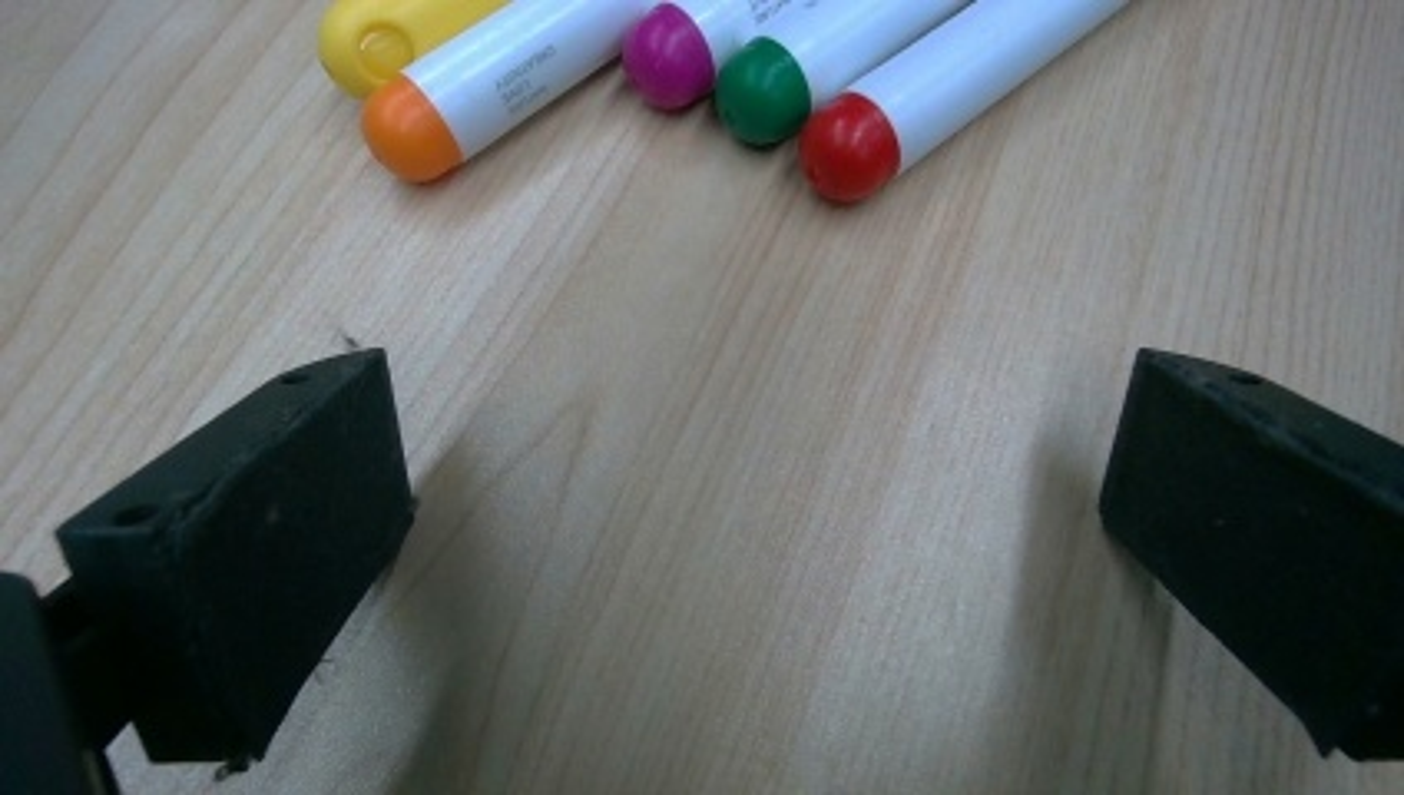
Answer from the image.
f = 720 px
the green-capped marker at pixel (x=763, y=87) - width: 1.4 centimetres
camera range to the purple marker at pixel (x=690, y=34): 10.9 centimetres
the green-capped marker at pixel (x=763, y=87) camera distance: 10.6 centimetres
